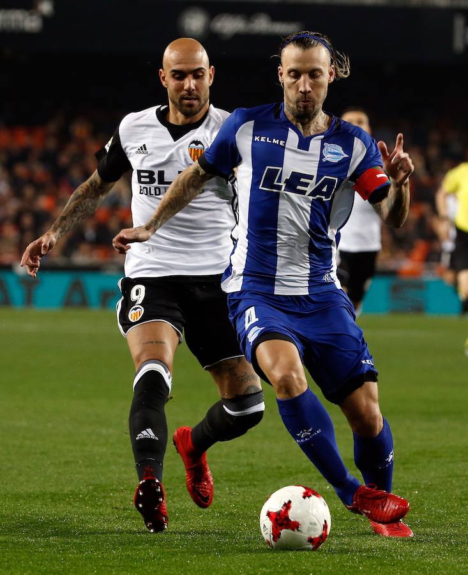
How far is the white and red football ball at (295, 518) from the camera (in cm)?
824.2
